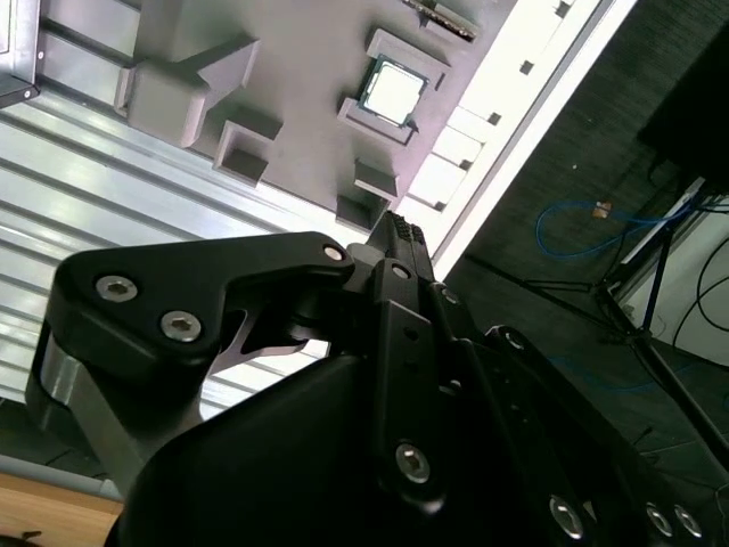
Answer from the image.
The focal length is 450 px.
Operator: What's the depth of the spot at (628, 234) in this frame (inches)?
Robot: 52.6 inches
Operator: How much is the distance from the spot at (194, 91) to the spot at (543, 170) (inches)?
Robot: 47.8 inches
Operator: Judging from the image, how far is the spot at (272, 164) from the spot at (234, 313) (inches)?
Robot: 10.7 inches
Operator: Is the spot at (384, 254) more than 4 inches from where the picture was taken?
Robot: Yes
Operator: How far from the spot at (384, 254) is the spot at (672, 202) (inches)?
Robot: 57.0 inches
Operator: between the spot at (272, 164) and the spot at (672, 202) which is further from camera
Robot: The spot at (672, 202)
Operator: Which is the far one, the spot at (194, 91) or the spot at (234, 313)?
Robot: The spot at (194, 91)
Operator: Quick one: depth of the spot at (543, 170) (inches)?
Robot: 48.9 inches
